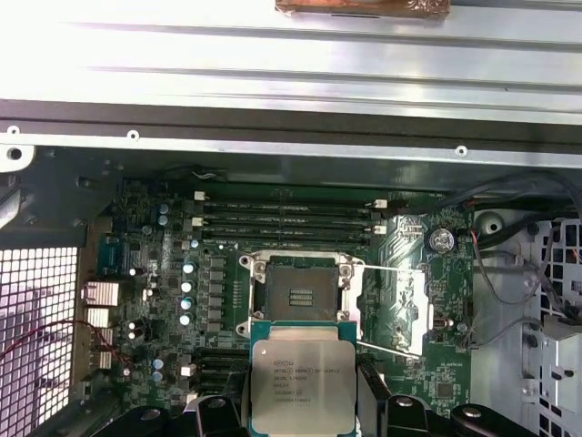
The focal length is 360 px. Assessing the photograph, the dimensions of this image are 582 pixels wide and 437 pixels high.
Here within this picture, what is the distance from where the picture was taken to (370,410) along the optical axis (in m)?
0.118

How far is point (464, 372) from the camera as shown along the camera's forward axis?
0.295 meters

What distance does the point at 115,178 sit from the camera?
253mm

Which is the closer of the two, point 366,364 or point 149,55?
point 366,364

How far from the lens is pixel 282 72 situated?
322 millimetres

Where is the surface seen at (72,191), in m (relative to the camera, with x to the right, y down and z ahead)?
(-0.125, -0.018, 0.203)

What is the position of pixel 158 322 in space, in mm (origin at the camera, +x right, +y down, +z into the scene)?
(-108, 81, 292)

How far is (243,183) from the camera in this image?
298 millimetres

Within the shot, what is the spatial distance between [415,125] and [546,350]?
0.177 meters

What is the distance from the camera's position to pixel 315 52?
12.72 inches

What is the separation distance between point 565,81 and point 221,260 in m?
0.347

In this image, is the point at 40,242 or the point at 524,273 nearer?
the point at 40,242

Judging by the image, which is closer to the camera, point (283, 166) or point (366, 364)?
point (366, 364)

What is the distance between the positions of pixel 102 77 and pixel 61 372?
0.245 metres

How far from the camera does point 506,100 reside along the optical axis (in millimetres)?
325

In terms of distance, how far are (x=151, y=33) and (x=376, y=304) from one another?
31.0cm

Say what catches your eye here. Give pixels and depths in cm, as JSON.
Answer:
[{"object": "cpu", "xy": [300, 387], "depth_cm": 14.1}]

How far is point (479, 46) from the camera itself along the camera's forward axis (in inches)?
12.82
